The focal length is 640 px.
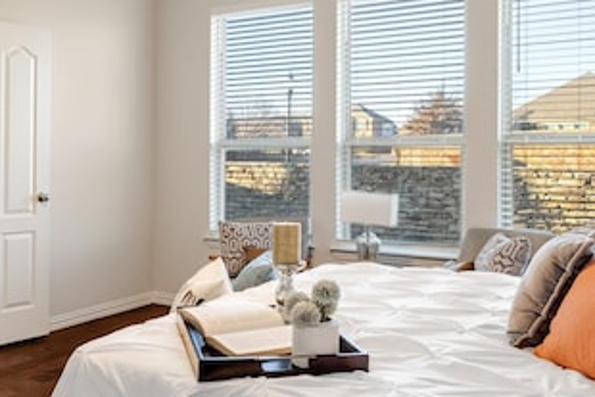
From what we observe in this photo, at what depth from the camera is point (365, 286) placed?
268 centimetres

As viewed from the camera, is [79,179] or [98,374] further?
[79,179]

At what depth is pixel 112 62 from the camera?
5.08m

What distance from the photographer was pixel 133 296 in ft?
17.9

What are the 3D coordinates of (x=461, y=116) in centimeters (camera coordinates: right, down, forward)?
(110, -57, 444)

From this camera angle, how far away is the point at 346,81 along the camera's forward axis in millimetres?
4817

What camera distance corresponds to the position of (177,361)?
1.65 meters

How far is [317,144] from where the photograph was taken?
16.0 ft

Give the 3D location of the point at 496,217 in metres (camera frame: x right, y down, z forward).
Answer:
(1.28, 0.12, 4.33)

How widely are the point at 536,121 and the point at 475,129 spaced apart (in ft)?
1.22

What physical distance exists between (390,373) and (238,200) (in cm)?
383

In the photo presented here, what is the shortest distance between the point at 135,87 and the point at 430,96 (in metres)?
2.46

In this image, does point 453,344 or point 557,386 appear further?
point 453,344

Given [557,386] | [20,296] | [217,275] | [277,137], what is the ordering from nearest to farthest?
[557,386] → [217,275] → [20,296] → [277,137]

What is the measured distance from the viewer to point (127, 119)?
5.28 m

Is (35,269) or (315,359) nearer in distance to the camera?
(315,359)

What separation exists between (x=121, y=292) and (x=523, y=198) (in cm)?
320

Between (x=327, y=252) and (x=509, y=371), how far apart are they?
10.7ft

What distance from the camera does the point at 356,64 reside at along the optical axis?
4777mm

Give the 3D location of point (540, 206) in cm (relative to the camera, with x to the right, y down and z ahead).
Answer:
(153, 4, 424)

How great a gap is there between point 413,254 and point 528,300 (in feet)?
8.25

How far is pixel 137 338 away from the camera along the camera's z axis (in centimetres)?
181

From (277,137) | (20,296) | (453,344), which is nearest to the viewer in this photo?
(453,344)
